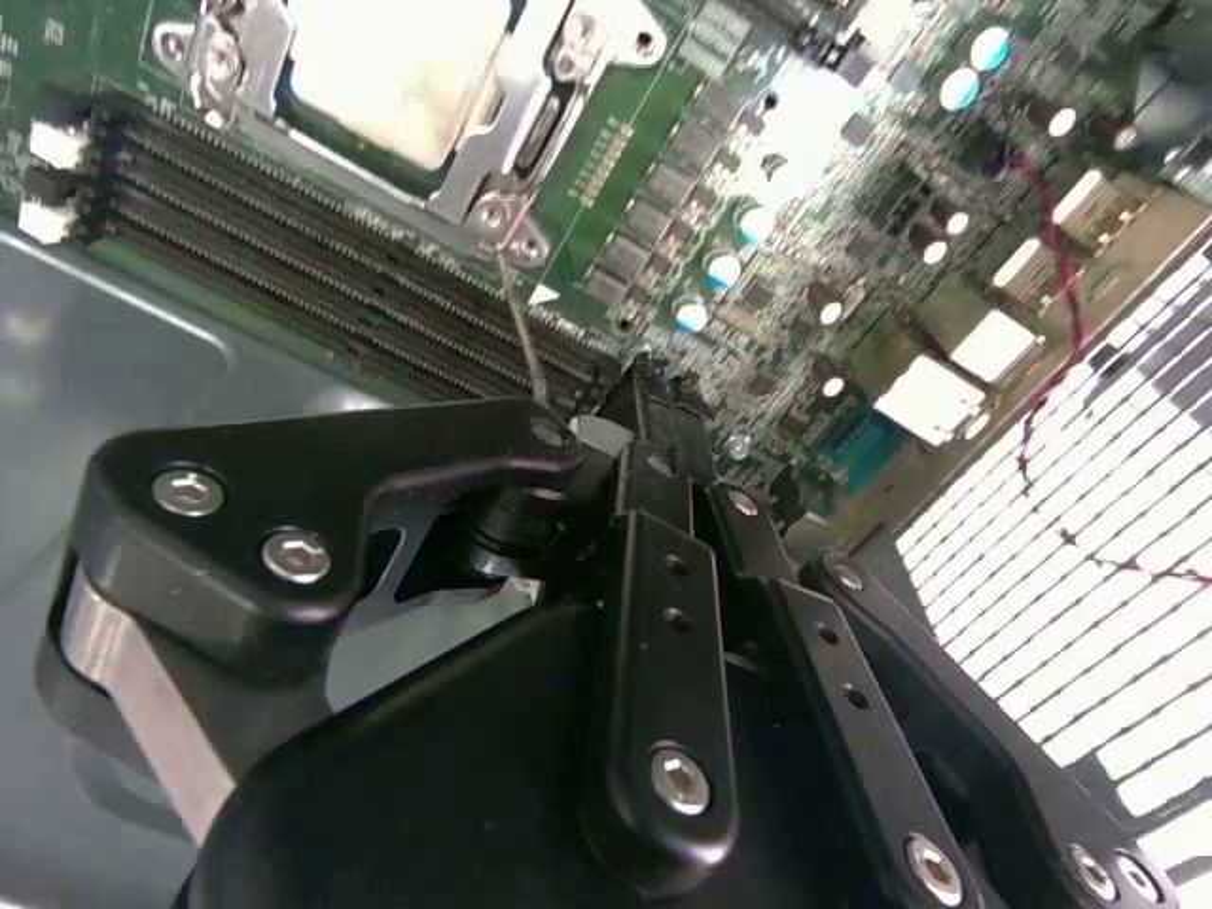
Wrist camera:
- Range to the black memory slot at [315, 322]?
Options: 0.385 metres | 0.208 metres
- 0.208 metres
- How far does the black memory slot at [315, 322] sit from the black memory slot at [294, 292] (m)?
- 0.010 metres
